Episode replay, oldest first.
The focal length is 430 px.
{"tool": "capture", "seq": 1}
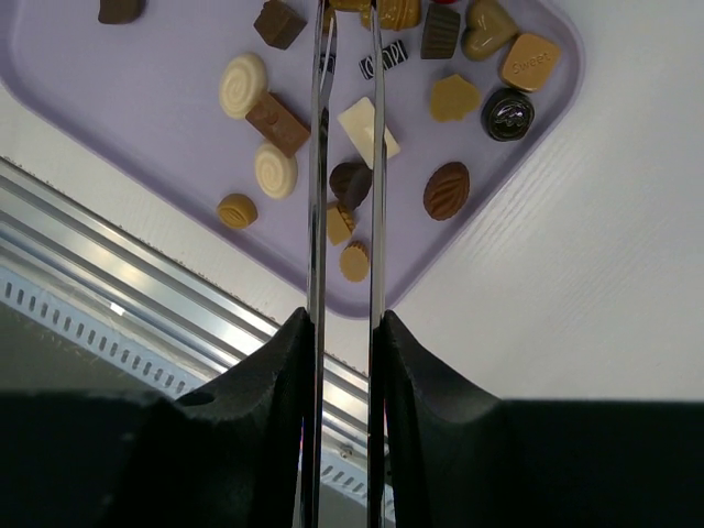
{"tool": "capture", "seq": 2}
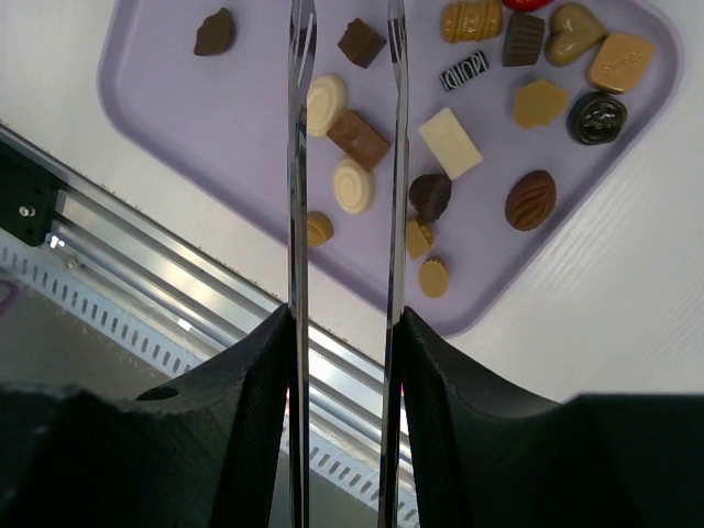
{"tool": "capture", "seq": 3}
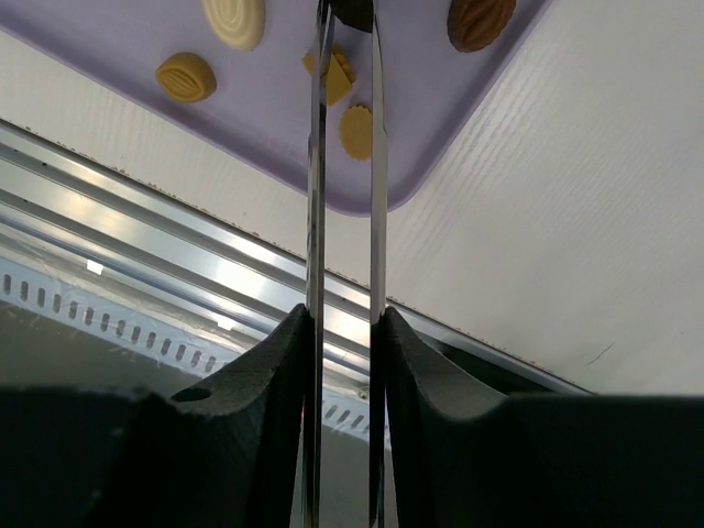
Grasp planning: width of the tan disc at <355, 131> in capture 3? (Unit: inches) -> About 0.6 inches
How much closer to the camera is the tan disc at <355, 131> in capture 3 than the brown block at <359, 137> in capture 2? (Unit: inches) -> 2.1 inches
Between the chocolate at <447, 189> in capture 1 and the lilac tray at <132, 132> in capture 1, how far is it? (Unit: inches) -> About 8.2 inches
